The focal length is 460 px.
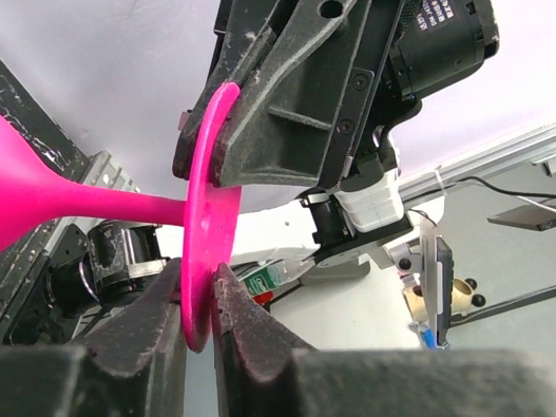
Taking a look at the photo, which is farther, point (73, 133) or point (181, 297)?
point (73, 133)

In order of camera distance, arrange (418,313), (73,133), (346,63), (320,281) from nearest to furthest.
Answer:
1. (346,63)
2. (73,133)
3. (418,313)
4. (320,281)

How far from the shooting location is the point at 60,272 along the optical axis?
481mm

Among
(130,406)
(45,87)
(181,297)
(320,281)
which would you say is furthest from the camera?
(320,281)

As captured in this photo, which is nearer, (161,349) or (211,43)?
(161,349)

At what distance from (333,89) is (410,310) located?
2863 mm

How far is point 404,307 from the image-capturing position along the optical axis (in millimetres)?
2892

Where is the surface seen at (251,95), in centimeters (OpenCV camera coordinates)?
(-0.8, -3.3, 13.6)

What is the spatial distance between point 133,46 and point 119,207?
56.9 centimetres

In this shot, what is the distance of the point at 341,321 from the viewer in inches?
117.33

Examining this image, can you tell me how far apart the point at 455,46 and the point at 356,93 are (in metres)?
0.091

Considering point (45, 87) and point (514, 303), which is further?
point (514, 303)

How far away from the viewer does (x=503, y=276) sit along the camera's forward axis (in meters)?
3.009

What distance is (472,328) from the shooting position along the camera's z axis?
285.7 cm

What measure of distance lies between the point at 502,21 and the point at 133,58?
49.5 cm

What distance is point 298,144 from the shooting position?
188 mm

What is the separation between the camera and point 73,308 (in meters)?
0.486

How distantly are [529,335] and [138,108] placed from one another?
8.899 ft

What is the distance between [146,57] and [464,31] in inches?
19.58

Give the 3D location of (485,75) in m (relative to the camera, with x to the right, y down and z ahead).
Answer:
(0.284, -0.184, 0.684)

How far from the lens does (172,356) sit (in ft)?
0.267

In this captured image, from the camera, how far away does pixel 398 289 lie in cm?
300.5

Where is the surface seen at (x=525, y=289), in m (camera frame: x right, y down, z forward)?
(1.429, 0.477, 2.898)
